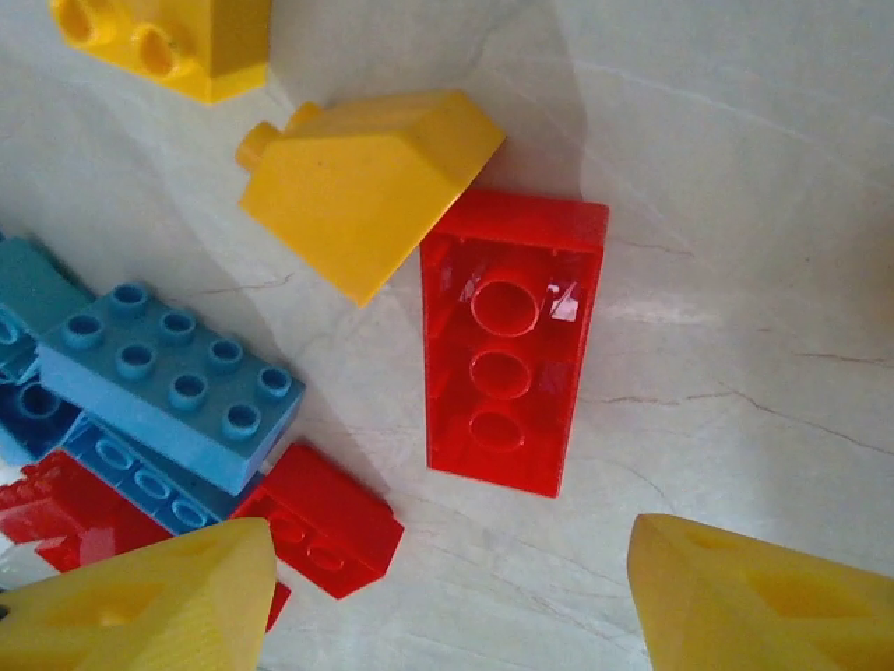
[INFO] 3D dist the yellow sloped brick at (370,176) to the upside-down red brick at (513,343): 4.3cm.
[INFO] the upside-down red brick at (513,343) width: 3.2cm.
[INFO] the small red brick at (319,520) breadth: 4.8cm.
